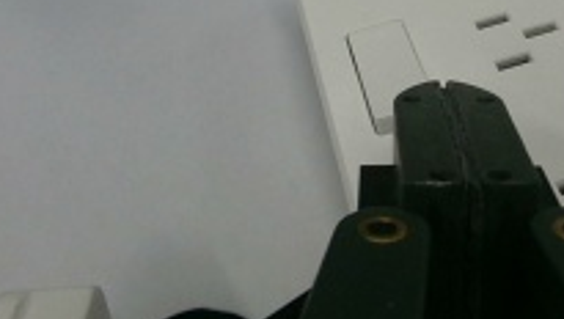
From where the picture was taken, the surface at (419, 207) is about 3.0 inches away.
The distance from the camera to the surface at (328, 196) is 5.7 inches.
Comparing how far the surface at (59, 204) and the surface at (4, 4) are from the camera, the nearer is the surface at (59, 204).
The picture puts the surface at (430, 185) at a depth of 3.0 inches.
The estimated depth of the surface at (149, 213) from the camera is 6.2 inches.
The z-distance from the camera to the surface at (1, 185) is 6.8 inches.
